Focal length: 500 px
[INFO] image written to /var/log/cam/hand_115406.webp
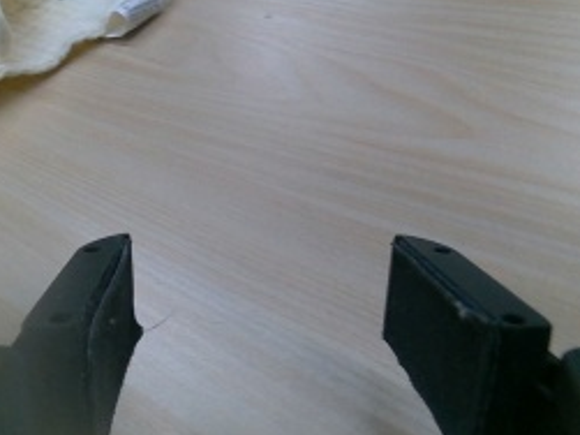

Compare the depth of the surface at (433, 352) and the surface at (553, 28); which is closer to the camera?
the surface at (433, 352)
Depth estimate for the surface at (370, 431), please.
12.3 cm
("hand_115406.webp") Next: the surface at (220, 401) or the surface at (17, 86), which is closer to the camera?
the surface at (220, 401)
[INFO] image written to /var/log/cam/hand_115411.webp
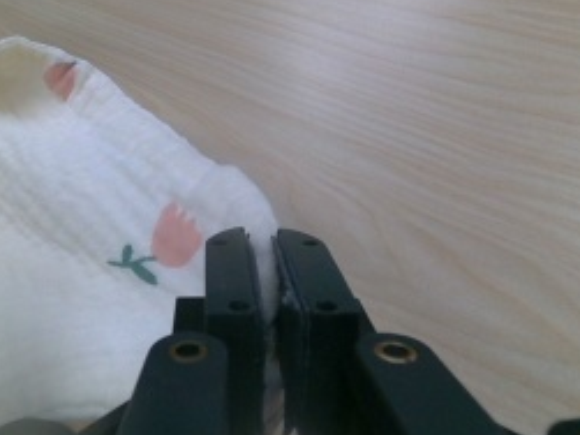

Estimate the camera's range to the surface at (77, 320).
14.7 cm
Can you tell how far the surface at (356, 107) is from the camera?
25.2 cm
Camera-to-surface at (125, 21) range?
33.1 cm
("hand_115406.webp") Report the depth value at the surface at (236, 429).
12.4 cm
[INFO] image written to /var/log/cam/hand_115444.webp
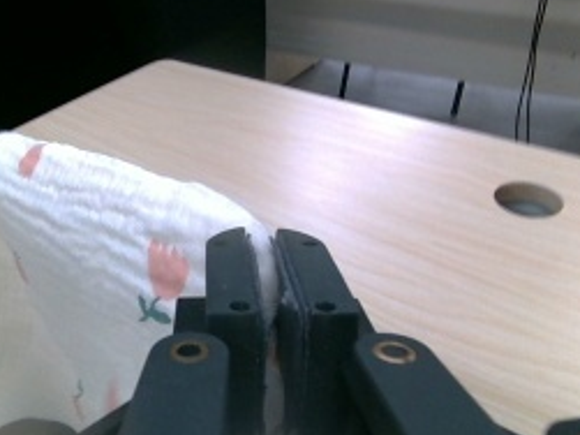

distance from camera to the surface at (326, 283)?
8.8 cm
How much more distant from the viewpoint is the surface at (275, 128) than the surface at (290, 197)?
10.8 cm
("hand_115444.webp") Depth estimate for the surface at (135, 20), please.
117.4 cm
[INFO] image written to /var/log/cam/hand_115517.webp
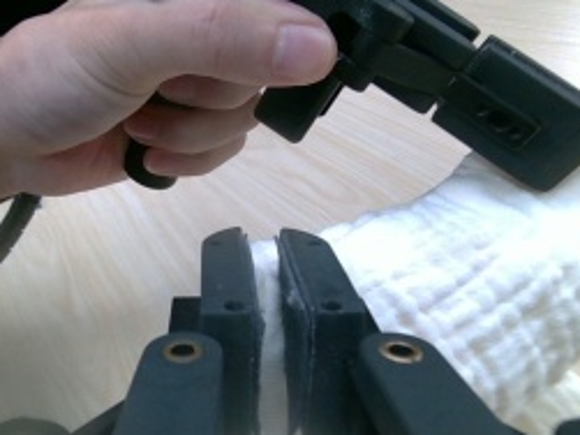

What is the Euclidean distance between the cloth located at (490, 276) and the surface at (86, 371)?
20.5 cm
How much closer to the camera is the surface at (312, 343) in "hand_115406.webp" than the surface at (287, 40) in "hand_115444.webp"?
176.7 cm
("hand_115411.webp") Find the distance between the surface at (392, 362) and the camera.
7.0 cm
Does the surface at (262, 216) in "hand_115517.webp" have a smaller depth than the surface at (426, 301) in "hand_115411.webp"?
nope
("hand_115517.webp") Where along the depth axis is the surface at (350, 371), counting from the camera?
7.6 cm
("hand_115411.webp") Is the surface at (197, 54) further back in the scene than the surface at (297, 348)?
yep
